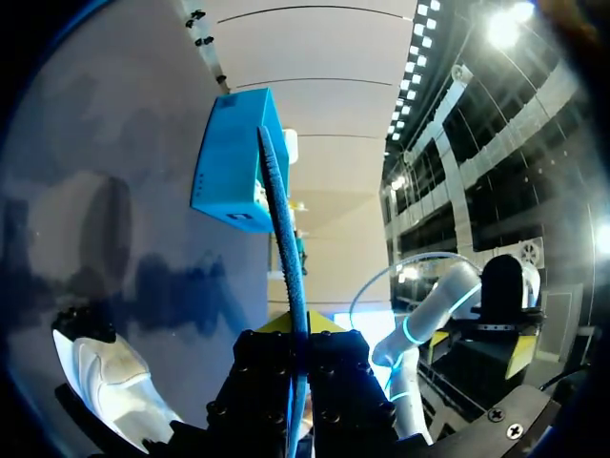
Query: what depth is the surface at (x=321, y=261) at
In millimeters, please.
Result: 2379 mm
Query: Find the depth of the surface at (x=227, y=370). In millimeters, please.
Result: 458 mm
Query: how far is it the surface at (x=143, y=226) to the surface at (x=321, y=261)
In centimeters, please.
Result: 222.4 cm
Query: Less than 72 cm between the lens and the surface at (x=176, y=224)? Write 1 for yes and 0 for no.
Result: 1
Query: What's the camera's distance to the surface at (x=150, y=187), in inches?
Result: 9.4 in
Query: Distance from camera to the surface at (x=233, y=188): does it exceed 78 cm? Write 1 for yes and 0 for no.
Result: 0
